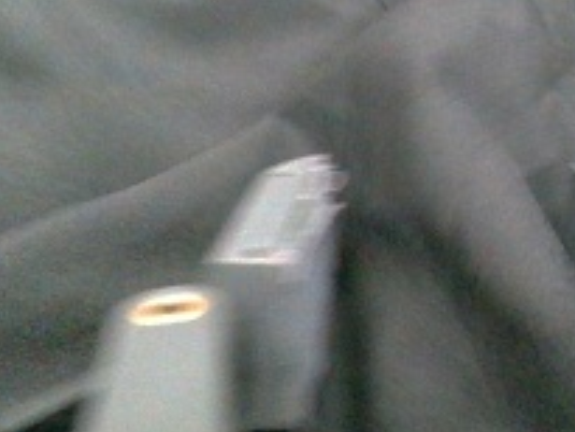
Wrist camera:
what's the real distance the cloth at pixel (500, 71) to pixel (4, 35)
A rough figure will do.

About 9 cm, straight-line.

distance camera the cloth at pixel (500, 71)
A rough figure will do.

Depth: 13 cm.

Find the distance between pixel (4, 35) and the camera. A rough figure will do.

Close to 11 cm.

